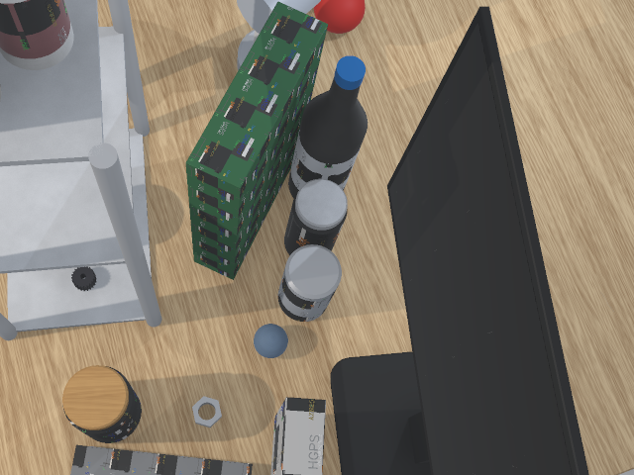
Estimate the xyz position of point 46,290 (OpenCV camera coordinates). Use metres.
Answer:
(-0.337, 0.066, 0.995)

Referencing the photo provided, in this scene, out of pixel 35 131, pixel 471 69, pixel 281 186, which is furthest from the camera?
pixel 281 186

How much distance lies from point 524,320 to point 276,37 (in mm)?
389

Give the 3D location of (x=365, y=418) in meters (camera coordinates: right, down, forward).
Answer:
(0.059, 0.223, 0.987)

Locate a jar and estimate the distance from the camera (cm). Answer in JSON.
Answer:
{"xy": [316, 216], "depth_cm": 92.1}

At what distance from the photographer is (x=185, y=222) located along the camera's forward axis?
1054mm

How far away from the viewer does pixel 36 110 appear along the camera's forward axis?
55.6cm

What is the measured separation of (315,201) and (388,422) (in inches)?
11.48

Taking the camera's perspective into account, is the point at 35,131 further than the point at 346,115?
No

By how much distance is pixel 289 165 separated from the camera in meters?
1.068

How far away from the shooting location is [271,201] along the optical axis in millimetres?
1054

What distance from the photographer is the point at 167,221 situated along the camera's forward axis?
3.449 ft

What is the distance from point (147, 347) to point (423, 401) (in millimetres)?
350

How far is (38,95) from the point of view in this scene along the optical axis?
0.560 m

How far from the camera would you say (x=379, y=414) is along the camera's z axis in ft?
3.252

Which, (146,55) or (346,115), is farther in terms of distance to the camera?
(146,55)

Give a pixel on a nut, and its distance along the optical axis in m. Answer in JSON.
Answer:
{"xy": [206, 402], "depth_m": 0.964}

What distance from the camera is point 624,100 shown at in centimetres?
119.8
